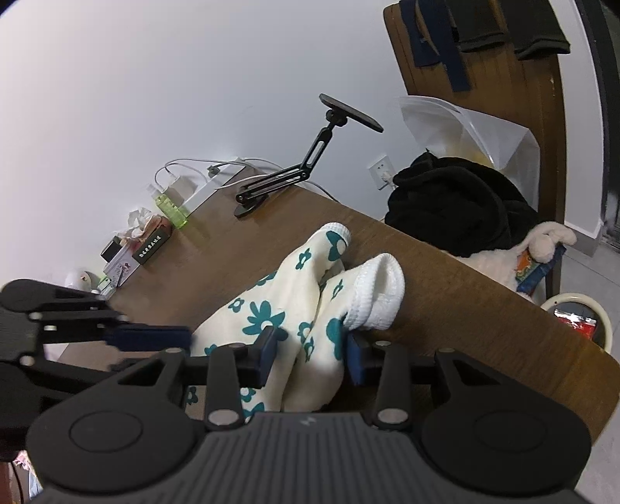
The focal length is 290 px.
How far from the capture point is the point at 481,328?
0.455 ft

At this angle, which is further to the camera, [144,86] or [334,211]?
[144,86]

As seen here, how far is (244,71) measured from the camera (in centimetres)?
62.9

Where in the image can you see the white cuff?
(382, 294)

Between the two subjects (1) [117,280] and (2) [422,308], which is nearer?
(2) [422,308]

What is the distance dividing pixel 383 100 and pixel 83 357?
3.630 feet

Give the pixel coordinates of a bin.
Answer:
(582, 311)

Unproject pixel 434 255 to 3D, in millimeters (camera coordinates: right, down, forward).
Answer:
(86, -6, 191)

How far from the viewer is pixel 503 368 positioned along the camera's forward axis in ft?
0.38

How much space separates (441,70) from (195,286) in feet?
2.16

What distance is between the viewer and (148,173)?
2.062ft

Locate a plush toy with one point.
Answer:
(542, 240)

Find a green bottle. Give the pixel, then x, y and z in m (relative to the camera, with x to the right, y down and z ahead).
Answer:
(173, 207), at (-0.320, -0.132, 0.612)

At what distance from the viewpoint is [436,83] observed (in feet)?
1.77

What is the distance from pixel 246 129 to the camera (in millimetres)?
694

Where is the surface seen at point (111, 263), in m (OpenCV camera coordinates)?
(-0.503, -0.002, 0.605)

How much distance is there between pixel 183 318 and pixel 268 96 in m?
0.63

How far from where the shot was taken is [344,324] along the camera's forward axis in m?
0.13

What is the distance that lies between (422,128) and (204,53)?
1.865 ft

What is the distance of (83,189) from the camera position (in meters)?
0.56

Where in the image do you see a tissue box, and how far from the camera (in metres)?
[150, 244], 0.614 metres
